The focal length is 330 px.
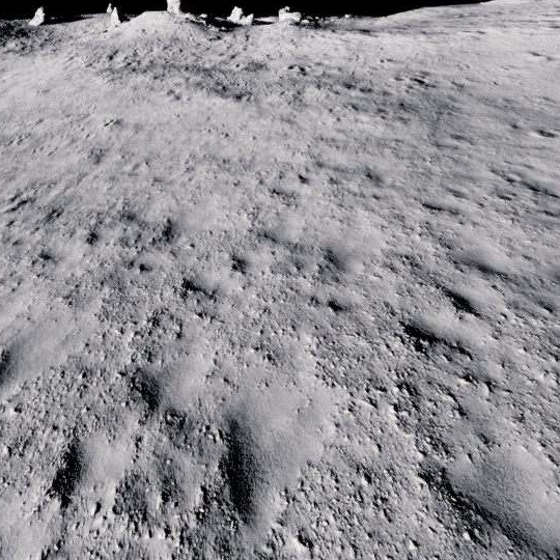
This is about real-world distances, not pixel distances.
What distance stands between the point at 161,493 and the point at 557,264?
23.3 ft

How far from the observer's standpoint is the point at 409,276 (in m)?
6.01

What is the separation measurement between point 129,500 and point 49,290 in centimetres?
480

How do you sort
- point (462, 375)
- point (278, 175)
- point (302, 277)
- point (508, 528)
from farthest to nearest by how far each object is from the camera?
point (278, 175)
point (302, 277)
point (462, 375)
point (508, 528)

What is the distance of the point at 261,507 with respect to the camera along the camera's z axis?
3.48m

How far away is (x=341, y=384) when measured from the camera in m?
4.44

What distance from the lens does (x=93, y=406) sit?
15.1 ft

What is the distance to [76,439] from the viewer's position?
14.0ft

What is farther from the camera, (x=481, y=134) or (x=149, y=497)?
(x=481, y=134)

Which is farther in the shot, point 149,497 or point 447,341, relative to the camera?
point 447,341

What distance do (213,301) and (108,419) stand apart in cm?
235

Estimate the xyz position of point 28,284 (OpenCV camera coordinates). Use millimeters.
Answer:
(-5191, 78, 7017)

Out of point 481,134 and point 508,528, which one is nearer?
point 508,528

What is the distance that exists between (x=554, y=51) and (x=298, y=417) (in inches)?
1018

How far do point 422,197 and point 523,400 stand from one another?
5.53m

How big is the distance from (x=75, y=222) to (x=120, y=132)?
791cm

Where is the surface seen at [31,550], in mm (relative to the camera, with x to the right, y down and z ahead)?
(-2413, 2619, 3446)

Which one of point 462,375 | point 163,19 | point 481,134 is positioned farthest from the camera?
point 163,19

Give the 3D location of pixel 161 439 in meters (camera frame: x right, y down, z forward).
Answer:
(-1.43, 1.91, 4.15)

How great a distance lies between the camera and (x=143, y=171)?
11359 mm

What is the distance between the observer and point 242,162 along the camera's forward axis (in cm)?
1113

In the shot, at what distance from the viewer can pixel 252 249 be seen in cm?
722

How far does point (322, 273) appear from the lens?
6.33 meters
